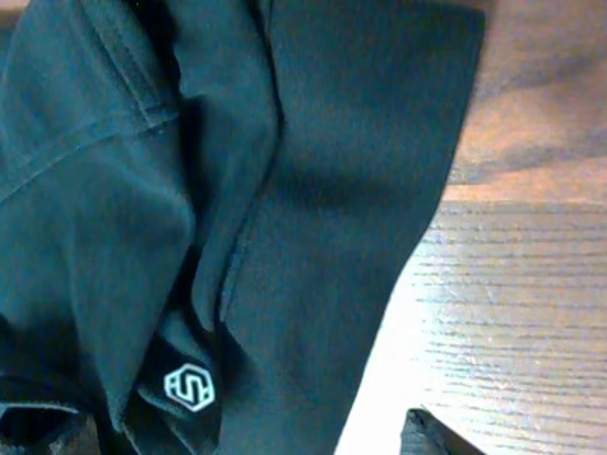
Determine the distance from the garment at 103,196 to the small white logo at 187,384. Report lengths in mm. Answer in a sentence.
The Euclidean distance from the garment at 103,196 to the small white logo at 187,384 measures 76 mm.
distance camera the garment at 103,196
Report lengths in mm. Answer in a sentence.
From the viewpoint of this photo, the garment at 103,196 is 184 mm away.
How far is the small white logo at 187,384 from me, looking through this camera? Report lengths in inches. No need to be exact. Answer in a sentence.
Looking through the camera, the small white logo at 187,384 is about 7 in away.
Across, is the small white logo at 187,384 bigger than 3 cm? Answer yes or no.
No
